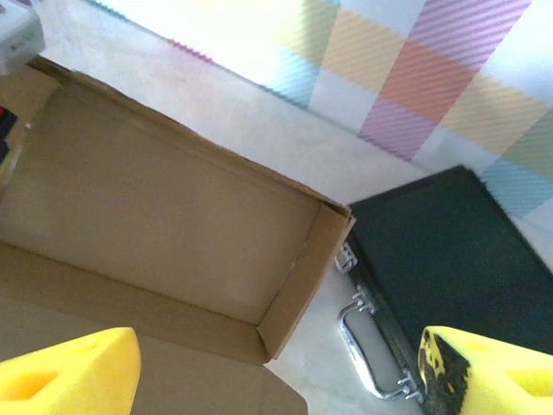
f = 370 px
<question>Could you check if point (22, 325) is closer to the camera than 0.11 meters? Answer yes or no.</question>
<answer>No.</answer>
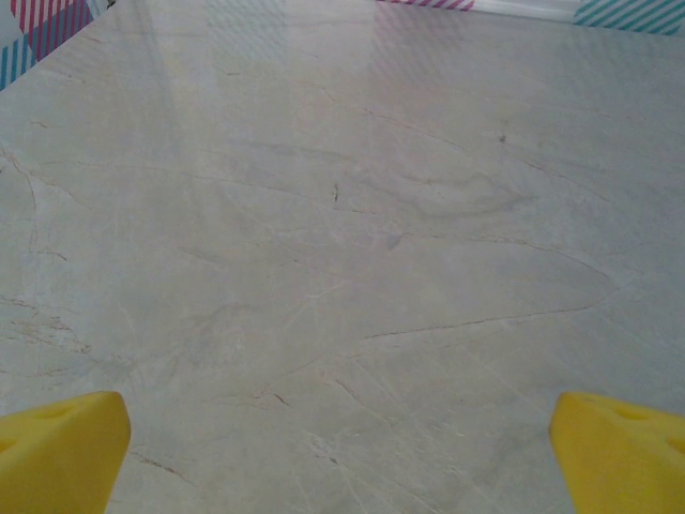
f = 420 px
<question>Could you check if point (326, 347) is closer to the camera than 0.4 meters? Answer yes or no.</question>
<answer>Yes.</answer>
